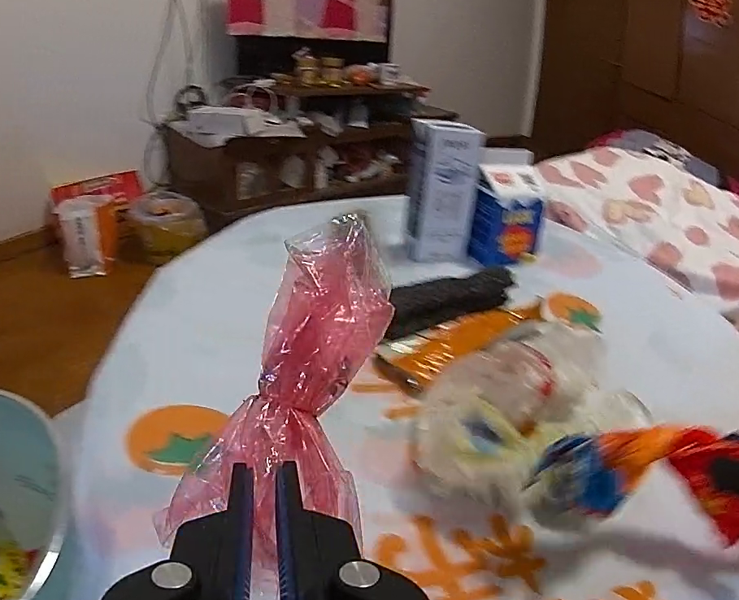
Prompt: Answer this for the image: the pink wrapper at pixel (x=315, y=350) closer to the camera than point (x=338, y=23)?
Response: Yes

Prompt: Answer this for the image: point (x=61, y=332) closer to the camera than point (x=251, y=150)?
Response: Yes

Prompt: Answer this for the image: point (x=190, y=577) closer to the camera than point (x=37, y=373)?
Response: Yes

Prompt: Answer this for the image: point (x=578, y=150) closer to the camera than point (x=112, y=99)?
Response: No

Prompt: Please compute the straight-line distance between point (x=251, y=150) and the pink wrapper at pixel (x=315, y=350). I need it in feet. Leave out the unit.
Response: 6.0

